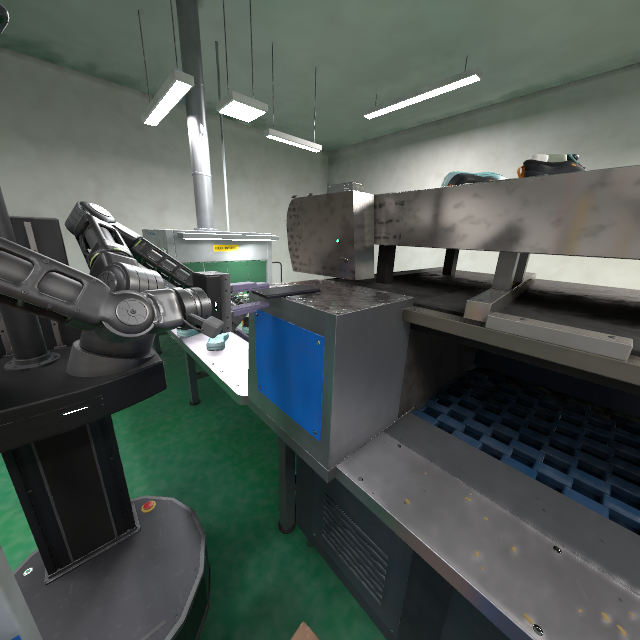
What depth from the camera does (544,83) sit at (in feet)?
8.823

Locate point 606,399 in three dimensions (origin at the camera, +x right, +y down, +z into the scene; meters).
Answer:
(0.893, 0.248, 0.841)

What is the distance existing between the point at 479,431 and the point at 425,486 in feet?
0.946

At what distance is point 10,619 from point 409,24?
10.385ft

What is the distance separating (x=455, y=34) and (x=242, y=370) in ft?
9.704

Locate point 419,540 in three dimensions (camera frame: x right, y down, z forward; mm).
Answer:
(168, 372, 456)

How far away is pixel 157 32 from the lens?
7.163 ft

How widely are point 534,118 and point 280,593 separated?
14.508ft

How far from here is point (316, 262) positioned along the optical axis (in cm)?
90.4

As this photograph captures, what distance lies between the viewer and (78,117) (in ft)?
9.334

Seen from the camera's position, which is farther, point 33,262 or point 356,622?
point 356,622

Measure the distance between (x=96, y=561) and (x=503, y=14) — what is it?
3687 mm

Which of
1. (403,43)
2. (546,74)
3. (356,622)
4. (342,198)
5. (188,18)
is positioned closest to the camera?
(342,198)

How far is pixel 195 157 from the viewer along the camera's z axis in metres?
2.086

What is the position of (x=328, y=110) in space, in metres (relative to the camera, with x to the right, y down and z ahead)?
(0.108, -2.663, 3.430)

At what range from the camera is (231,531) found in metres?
1.205

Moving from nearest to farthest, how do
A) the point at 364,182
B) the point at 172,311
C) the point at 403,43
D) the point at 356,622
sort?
the point at 172,311 → the point at 356,622 → the point at 403,43 → the point at 364,182

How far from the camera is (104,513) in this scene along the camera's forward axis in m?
0.874

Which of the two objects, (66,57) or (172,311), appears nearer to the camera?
(172,311)

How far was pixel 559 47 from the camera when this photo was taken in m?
2.191

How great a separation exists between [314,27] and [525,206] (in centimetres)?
258.0

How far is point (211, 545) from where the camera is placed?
114.8cm

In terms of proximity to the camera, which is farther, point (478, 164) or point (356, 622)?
point (478, 164)
